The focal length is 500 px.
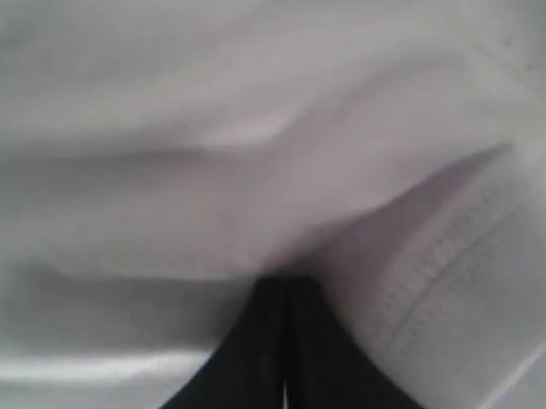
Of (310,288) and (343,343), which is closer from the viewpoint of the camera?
(343,343)

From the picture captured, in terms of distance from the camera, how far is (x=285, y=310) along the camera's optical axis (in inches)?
3.99

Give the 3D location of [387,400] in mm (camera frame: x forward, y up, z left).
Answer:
(72, -27, -16)

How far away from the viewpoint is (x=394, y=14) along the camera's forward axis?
0.104 m

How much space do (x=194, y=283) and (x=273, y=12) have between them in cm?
6.1

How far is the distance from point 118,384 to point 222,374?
0.051 m

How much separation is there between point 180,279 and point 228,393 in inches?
1.74

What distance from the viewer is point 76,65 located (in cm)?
10.2

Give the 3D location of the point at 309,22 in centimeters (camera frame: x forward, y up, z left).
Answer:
(10.3, 3.8, -0.8)

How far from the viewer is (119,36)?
0.100m

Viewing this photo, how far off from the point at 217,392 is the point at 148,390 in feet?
0.171

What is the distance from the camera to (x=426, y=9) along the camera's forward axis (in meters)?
0.104

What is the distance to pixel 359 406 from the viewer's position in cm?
7.0

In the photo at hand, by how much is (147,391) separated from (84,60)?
0.244 feet

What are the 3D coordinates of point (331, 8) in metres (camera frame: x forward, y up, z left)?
(0.103, 0.041, -0.012)

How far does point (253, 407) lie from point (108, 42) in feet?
0.242

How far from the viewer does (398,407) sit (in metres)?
0.069

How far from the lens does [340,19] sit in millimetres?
104

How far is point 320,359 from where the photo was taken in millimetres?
83
